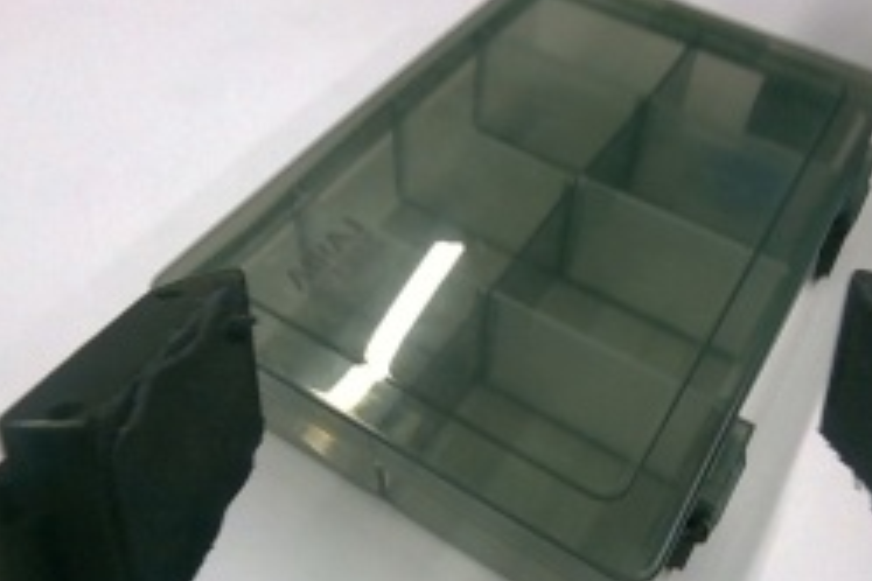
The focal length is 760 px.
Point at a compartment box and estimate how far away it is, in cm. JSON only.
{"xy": [534, 250], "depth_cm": 21.3}
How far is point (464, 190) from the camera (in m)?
0.245
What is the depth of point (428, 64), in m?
0.244
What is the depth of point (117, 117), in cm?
28.9
